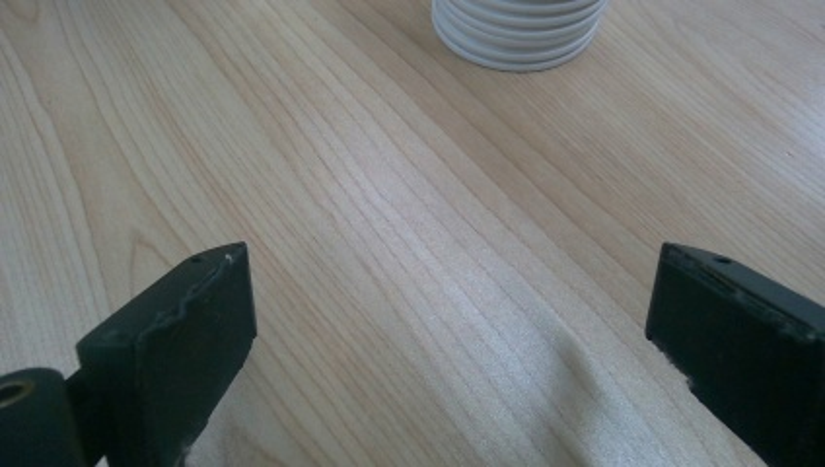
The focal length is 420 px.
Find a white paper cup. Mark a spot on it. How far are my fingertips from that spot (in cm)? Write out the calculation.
Where the fingertips would meet: pixel (445, 257), depth ≈ 11.2 cm
White paper cup: pixel (510, 34), depth ≈ 15.8 cm
Ahead = object depth - fingertip depth = 15.8 - 11.2 = 4.6 cm
Right of the fingertips ≈ 2.8 cm
Down from the fingertips ≈ -8.1 cm
Distance = √(ahead² + right² + down²) = √(4.6² + 2.8² + (-8.1)²) = 9.7 cm
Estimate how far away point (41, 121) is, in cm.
16.6
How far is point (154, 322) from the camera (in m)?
0.061
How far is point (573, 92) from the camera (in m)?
0.169
